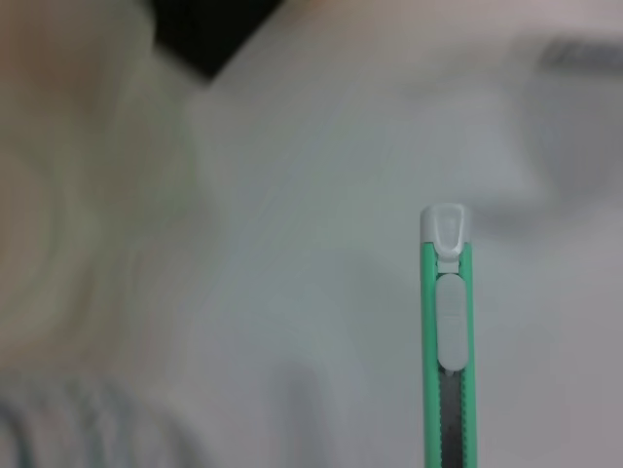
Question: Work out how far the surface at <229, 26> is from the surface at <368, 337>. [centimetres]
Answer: 15.3 centimetres

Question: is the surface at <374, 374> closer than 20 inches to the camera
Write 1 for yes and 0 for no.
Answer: 1

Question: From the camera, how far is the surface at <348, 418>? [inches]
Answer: 9.6 inches

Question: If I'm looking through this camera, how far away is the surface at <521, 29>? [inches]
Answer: 12.2 inches

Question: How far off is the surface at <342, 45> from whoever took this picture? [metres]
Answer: 0.304 metres

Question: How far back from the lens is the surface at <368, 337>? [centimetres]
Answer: 25.6 centimetres

